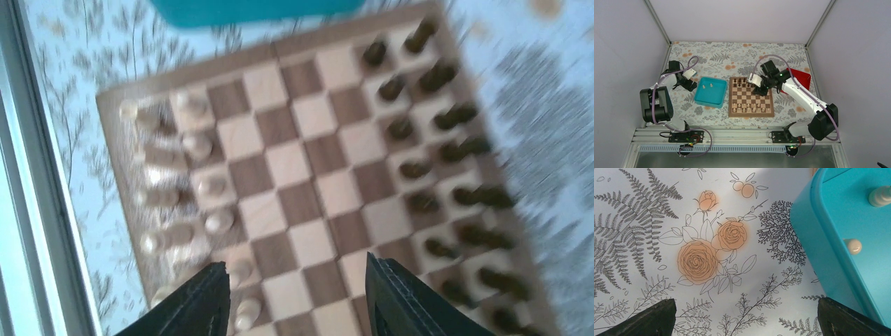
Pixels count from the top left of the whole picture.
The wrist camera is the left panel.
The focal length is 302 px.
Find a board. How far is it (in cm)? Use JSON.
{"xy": [280, 163], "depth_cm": 22.7}
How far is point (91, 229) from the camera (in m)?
0.25
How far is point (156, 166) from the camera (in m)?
0.21
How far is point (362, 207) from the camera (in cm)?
22.6
